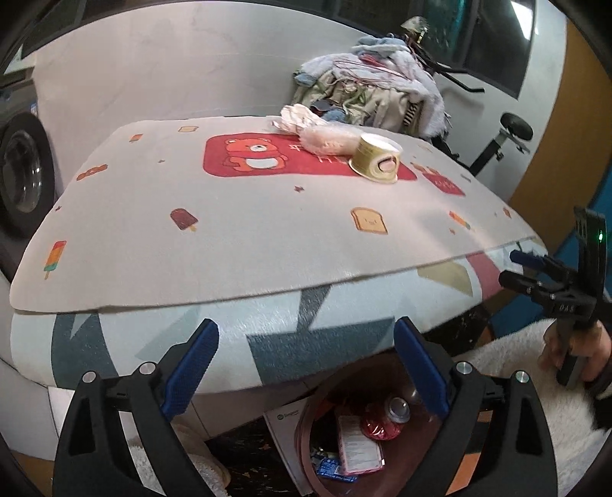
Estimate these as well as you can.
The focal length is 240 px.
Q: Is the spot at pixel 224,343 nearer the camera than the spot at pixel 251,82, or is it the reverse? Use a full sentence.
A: Of the spot at pixel 224,343 and the spot at pixel 251,82, the one in front from the camera's view is the spot at pixel 224,343.
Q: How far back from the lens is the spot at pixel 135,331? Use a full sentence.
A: By my estimate, the spot at pixel 135,331 is 0.131 m from the camera.
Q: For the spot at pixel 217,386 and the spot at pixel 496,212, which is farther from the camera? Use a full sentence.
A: Comparing the spot at pixel 496,212 and the spot at pixel 217,386, the more distant object is the spot at pixel 496,212.
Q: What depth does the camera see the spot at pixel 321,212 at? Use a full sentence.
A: By my estimate, the spot at pixel 321,212 is 0.259 m from the camera.
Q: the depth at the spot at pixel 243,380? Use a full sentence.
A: The camera depth at the spot at pixel 243,380 is 0.138 m.
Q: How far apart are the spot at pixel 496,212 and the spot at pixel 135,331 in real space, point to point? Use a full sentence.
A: The spot at pixel 135,331 lies at a distance from the spot at pixel 496,212 of about 0.642 m.
